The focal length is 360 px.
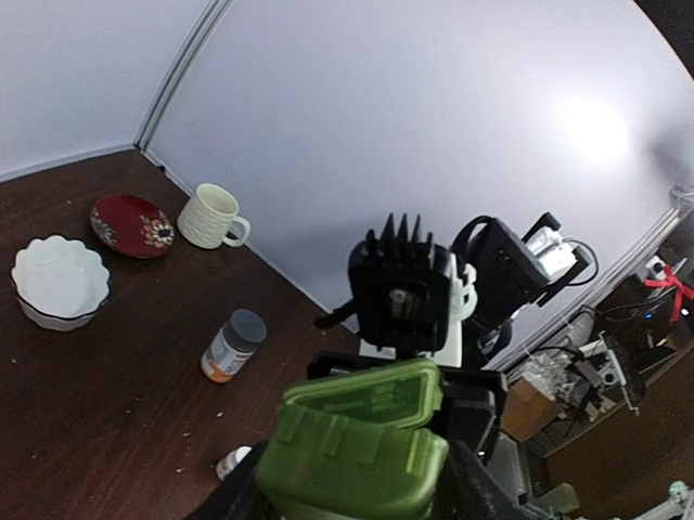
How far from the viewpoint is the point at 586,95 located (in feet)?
1.831

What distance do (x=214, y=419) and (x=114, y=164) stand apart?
1.837ft

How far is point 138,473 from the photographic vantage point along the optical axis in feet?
1.000

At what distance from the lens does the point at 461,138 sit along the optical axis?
0.646 m

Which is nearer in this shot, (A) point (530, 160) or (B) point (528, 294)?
(B) point (528, 294)

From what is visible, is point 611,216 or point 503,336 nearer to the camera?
point 503,336

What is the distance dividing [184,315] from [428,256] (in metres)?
0.493

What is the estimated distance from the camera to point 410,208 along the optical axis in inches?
28.28

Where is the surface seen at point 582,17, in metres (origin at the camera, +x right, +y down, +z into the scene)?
(0.437, -0.490, 0.497)

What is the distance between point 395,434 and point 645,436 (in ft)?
9.986

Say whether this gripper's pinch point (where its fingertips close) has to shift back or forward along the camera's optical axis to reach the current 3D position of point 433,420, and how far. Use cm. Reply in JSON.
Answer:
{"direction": "forward", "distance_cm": 6.1}

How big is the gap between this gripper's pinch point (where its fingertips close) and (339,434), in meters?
0.031

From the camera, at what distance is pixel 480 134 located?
2.086ft

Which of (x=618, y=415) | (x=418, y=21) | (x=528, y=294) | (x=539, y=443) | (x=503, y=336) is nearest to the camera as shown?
(x=528, y=294)

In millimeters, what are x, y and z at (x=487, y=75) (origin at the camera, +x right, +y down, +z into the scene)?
(244, -366, 589)

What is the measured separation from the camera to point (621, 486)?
71.17 inches

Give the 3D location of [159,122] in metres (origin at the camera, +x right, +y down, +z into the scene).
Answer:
(-0.472, -0.353, 0.739)

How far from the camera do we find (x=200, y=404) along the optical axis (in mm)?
425

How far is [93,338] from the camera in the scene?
1.231 ft

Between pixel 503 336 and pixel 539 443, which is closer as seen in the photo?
pixel 503 336

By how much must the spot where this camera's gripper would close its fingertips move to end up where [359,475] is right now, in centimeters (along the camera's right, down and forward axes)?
(-0.1, -1.3, -3.0)

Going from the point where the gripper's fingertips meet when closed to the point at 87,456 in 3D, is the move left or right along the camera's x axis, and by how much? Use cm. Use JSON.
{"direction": "left", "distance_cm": 28.4}

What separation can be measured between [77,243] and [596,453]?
10.581 feet

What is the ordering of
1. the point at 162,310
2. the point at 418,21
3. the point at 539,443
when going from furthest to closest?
the point at 539,443 > the point at 418,21 > the point at 162,310

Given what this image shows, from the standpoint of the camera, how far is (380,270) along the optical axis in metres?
0.120

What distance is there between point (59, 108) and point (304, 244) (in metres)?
0.575

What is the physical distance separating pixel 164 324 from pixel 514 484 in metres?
0.835
